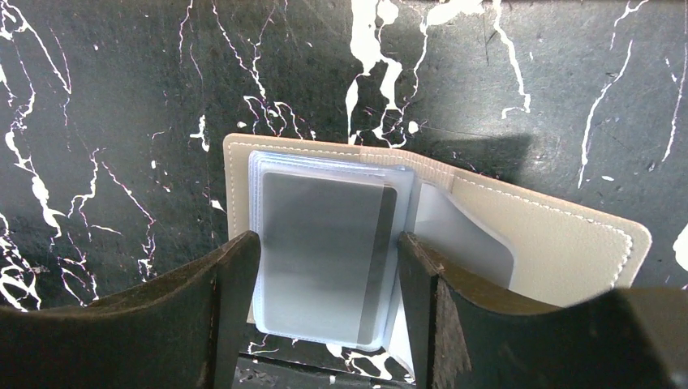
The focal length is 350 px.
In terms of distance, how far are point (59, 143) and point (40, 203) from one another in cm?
4.1

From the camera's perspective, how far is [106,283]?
201 millimetres

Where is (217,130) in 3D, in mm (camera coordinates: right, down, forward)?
(-55, -29, 153)

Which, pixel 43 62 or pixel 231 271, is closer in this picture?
pixel 231 271

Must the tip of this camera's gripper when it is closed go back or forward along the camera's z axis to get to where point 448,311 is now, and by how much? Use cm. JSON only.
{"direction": "back", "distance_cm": 7.0}

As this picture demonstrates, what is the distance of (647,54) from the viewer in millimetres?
120

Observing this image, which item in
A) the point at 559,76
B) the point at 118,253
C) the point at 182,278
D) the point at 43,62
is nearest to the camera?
the point at 182,278

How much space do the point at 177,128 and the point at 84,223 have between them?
0.08m

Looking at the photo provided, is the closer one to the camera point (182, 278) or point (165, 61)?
point (182, 278)

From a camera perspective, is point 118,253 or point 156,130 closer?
point 156,130

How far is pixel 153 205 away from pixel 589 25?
0.20 m

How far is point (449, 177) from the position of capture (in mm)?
141

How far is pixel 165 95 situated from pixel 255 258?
3.17 inches

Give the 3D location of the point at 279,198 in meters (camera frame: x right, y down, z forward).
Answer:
(-0.027, 0.000, 0.144)

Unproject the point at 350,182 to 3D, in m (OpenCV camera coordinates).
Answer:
(0.002, -0.006, 0.137)

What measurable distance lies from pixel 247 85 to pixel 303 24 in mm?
33

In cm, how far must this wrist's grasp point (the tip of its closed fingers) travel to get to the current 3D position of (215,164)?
6.2

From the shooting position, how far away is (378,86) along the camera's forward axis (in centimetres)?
13.7

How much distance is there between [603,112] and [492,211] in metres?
0.05

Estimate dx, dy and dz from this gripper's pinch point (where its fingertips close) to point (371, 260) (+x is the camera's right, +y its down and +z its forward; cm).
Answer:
(2.0, 0.9, 0.2)

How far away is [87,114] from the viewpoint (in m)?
0.16

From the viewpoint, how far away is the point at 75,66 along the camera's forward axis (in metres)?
0.15

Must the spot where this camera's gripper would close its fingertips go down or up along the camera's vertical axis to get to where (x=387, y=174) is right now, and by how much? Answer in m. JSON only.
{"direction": "up", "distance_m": 0.027}

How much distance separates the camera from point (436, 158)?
14.5 cm

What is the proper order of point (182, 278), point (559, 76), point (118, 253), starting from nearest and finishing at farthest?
point (182, 278) < point (559, 76) < point (118, 253)

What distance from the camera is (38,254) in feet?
0.66

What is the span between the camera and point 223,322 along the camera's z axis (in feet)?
0.34
